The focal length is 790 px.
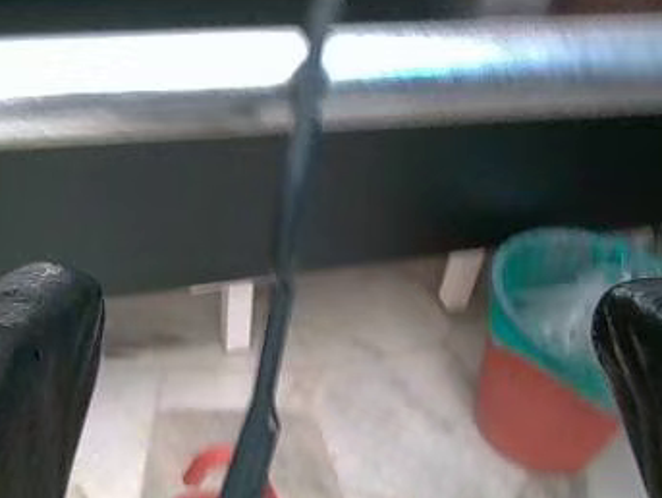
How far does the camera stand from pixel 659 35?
17.8cm

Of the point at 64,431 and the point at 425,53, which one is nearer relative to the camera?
the point at 64,431

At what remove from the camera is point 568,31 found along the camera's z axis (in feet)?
0.563

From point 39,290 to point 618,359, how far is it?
0.069 m

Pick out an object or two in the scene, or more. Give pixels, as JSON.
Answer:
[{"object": "black hanger", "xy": [253, 446]}]

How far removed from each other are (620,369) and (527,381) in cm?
95.0

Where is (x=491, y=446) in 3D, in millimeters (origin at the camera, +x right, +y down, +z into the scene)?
(228, 283, 1133)

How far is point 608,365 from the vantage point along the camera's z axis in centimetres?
10.1

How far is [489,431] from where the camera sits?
1.126m

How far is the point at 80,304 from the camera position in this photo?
91 mm

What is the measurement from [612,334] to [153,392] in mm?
1095

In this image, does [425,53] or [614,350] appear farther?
[425,53]

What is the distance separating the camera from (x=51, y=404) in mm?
79

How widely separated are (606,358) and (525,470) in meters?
1.080

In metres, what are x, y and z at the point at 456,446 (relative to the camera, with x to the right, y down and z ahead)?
(0.177, 0.282, 1.127)

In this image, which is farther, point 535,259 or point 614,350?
point 535,259

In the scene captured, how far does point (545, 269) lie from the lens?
3.607ft

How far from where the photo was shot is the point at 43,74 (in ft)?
0.434
